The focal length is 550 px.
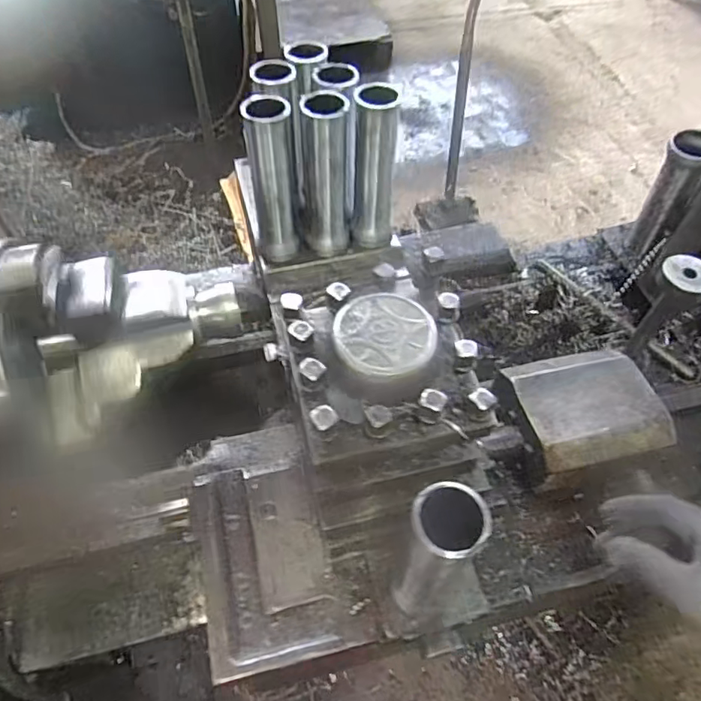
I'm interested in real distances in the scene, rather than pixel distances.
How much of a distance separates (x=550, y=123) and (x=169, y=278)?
7.417 feet

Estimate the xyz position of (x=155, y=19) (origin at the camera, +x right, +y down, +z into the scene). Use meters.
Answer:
(-0.729, -1.241, 2.043)

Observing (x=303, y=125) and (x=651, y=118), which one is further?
(x=651, y=118)

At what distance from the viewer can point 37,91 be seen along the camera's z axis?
6.934ft

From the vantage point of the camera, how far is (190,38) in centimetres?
166.1

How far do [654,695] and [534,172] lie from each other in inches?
67.94

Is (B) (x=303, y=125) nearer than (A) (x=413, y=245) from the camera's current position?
Yes

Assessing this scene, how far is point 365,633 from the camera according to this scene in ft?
1.658

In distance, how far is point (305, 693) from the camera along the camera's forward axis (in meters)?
1.212

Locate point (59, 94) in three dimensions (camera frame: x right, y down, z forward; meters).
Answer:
(-1.145, -1.009, 2.142)

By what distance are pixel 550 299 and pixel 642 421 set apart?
28.4 cm

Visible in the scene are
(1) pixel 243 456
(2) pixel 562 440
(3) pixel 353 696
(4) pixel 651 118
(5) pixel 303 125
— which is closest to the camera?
(2) pixel 562 440

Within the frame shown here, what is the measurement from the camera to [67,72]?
2.112m

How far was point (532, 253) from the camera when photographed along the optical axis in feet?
2.725

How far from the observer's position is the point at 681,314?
0.704 meters

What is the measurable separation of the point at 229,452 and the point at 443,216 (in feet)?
1.534

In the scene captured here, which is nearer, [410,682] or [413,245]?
[413,245]

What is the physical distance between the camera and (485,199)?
2180 millimetres

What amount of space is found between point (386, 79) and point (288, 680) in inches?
96.11

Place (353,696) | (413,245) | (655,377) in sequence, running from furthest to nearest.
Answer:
1. (353,696)
2. (413,245)
3. (655,377)

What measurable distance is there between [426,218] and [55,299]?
55.0 cm

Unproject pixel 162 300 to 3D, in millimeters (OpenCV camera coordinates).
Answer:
(-178, -47, 519)

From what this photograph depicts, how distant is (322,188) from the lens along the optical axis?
64.2cm
